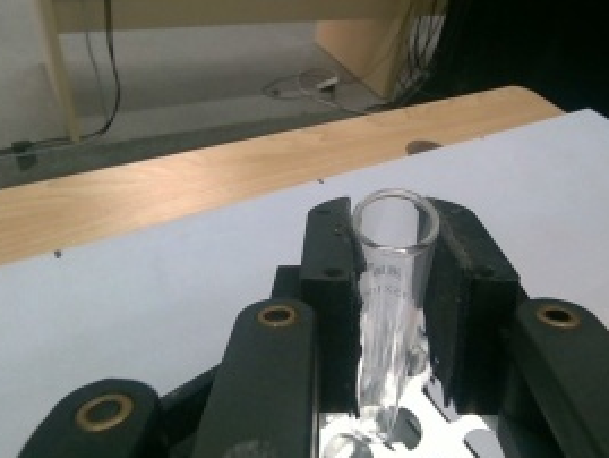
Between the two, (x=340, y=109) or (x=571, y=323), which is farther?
(x=340, y=109)

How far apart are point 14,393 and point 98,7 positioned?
4.381ft

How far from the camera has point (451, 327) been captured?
3.31 inches

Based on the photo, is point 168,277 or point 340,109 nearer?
point 168,277

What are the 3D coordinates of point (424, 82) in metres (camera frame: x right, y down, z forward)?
(0.391, -0.474, 1.577)

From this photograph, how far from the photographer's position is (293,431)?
2.08 inches

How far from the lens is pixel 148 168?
429mm

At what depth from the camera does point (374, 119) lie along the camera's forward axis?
54.2cm

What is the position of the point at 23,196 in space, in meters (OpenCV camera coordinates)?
(-0.214, -0.025, 0.389)

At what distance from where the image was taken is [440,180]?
0.434 meters

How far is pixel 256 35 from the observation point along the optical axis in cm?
234.5

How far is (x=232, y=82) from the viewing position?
1.966m

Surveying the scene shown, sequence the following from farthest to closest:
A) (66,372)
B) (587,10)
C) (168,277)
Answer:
(587,10) → (168,277) → (66,372)

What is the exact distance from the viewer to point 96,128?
1.626 metres

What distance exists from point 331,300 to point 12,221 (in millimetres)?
359

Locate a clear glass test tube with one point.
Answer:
[386,302]

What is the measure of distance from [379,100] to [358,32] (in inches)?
11.55

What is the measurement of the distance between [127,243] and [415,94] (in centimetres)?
147.9
